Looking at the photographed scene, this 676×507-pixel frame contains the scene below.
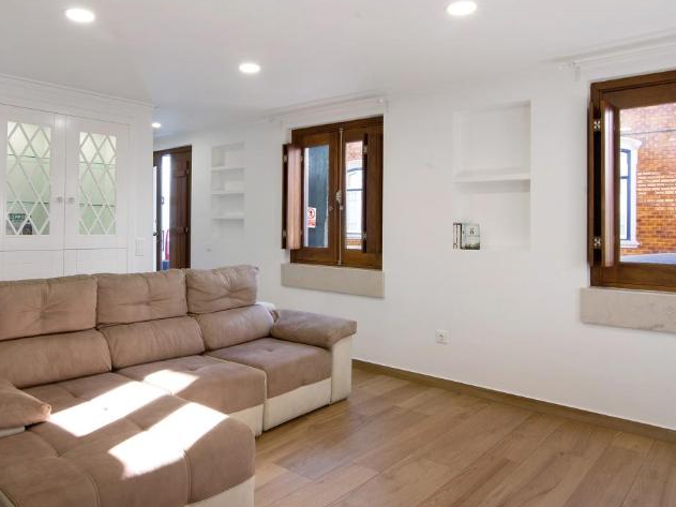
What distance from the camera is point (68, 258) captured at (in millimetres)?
4311

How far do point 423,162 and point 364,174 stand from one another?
65 centimetres

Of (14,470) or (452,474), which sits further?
(452,474)

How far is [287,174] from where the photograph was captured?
5.30 m

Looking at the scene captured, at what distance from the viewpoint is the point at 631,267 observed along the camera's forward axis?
143 inches

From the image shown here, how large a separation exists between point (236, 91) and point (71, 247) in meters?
2.00

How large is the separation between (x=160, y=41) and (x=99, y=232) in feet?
6.92

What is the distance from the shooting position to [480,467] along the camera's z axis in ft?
9.77

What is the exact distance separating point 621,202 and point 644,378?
117 cm

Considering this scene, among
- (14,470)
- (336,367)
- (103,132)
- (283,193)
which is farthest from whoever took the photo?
(283,193)

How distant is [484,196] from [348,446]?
7.63 feet

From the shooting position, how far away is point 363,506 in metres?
2.49

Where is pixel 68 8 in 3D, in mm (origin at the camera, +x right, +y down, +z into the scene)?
(-1470, -1334, 2611)

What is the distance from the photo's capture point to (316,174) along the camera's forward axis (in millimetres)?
5295

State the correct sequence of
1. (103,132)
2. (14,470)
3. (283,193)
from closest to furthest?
(14,470) < (103,132) < (283,193)

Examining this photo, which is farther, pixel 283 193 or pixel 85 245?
pixel 283 193

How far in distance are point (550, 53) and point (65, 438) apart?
11.8 feet

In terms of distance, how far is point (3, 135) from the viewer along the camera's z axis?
152 inches

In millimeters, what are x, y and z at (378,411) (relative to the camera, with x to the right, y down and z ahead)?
(280, 1133, 3781)

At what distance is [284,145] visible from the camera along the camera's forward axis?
17.7 feet

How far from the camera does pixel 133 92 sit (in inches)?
174

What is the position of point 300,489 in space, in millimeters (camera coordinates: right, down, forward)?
(-198, 1183, 2618)

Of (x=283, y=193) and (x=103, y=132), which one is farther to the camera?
(x=283, y=193)
